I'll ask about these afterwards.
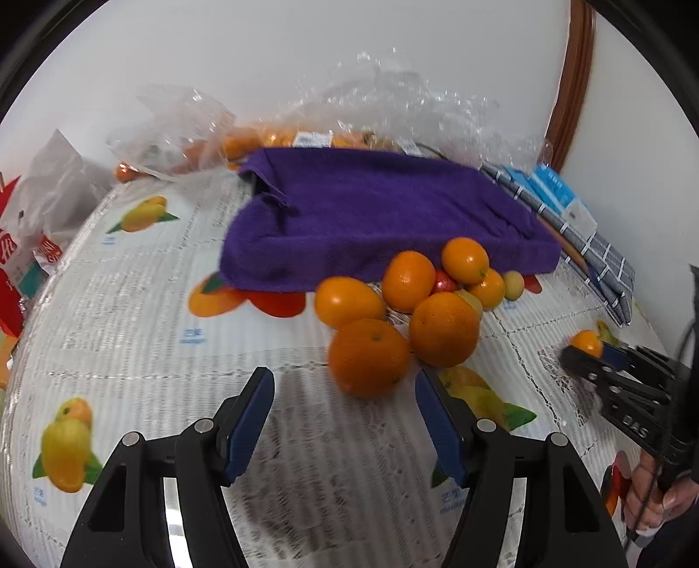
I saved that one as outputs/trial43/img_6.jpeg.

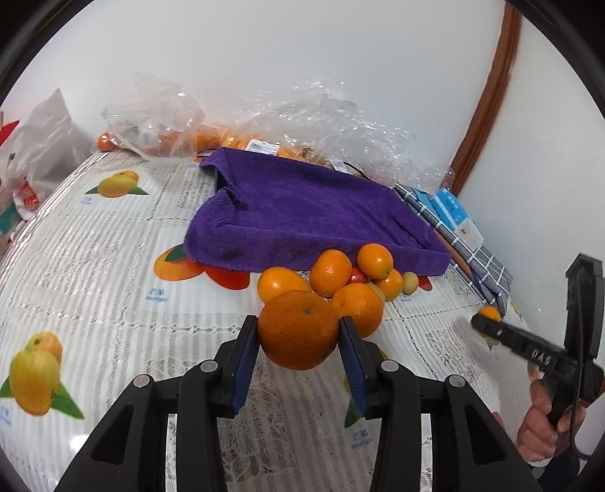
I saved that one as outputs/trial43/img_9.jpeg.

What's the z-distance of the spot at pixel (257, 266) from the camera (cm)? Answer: About 19.1 centimetres from the camera.
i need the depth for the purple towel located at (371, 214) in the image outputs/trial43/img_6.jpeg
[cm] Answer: The depth is 25.4 centimetres.
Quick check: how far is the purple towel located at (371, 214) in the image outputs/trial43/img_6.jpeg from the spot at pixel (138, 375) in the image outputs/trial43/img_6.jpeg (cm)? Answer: About 23.9 centimetres, straight-line.
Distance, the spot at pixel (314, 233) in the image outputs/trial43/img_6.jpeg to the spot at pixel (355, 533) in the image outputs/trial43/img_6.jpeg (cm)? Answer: roughly 21.1 centimetres
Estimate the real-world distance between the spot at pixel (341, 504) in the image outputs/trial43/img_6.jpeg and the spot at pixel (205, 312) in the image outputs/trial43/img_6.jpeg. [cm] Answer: Around 13.7 centimetres, point to point.
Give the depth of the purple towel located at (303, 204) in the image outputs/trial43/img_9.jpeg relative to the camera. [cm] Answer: Looks like 30.9 centimetres.
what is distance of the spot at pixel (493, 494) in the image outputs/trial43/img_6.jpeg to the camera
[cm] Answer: 4.2 centimetres or so.
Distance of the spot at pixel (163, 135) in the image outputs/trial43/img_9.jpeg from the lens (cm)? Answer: It's 24.9 centimetres away.
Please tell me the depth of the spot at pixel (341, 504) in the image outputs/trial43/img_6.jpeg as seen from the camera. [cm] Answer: Approximately 9.6 centimetres.
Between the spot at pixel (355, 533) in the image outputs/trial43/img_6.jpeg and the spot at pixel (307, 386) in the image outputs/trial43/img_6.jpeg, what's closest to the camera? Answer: The spot at pixel (355, 533) in the image outputs/trial43/img_6.jpeg is nearer.
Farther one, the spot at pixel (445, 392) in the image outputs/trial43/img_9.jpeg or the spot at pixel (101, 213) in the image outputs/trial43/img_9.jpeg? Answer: The more distant is the spot at pixel (101, 213) in the image outputs/trial43/img_9.jpeg.
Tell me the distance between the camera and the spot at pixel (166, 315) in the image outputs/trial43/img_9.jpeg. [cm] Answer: 13.9 centimetres from the camera.
